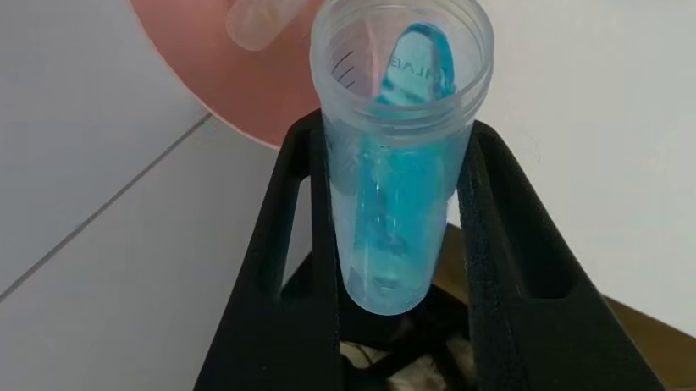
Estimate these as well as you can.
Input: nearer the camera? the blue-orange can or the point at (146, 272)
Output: I can't tell, because I don't see any blue-orange can.
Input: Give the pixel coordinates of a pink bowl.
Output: (185, 27)
